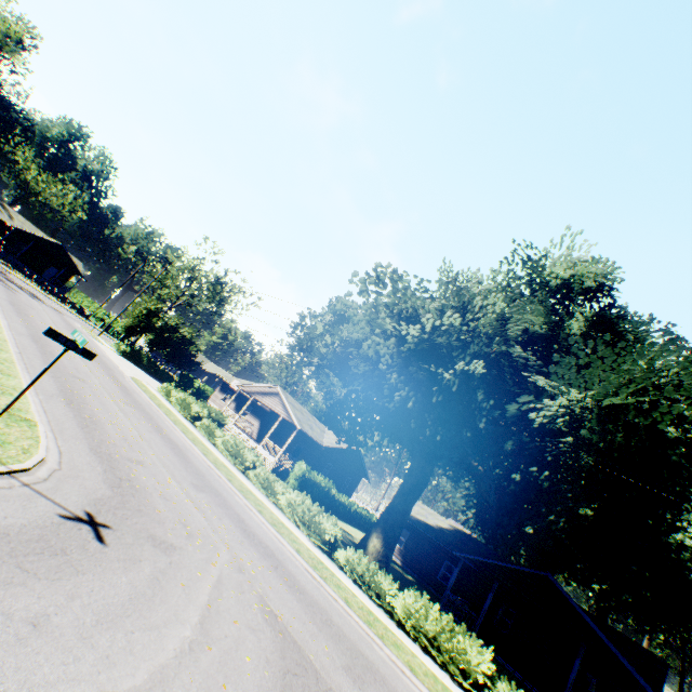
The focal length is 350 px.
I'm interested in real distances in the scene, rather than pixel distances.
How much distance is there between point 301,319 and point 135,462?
19.1 metres

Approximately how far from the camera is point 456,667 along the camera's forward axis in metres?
12.1

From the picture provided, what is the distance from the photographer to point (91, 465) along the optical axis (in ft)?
28.9

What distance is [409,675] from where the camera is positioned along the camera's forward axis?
9875 mm

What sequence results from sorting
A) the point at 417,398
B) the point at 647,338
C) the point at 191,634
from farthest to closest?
the point at 647,338, the point at 417,398, the point at 191,634

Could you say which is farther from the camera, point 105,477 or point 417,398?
point 417,398

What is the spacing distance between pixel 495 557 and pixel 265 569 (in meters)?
28.8

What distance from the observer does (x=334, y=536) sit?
16.6 metres

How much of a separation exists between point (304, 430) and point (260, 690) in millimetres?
25791

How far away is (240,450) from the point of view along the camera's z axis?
2181cm

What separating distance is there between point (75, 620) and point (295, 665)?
4.36 m

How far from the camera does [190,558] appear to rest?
25.8 feet

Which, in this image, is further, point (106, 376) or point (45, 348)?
point (106, 376)

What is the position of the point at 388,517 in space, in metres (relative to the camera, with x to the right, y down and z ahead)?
(2.53, 10.15, 20.50)

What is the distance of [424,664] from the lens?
11312 mm

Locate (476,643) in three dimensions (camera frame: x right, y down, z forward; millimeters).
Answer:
(4654, 10641, 12359)

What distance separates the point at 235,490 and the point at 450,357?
12.0 m

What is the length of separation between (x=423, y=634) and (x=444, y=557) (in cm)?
1937

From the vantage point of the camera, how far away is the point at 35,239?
50.8 metres

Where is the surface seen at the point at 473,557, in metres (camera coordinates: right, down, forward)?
(8.79, 14.62, 23.94)

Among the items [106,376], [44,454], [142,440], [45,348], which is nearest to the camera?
[44,454]

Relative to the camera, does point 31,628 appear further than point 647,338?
No

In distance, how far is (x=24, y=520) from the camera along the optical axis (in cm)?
551
